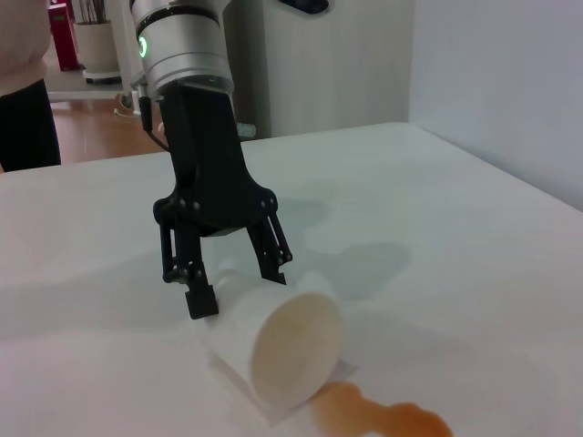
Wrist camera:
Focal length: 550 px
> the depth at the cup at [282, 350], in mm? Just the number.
310
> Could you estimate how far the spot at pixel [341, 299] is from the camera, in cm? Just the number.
42.9
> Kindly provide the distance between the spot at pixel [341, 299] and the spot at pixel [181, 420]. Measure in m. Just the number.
0.156
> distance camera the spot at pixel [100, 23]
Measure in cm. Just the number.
283.8
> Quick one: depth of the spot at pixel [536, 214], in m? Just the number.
0.552
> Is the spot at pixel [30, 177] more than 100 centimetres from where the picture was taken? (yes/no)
No.
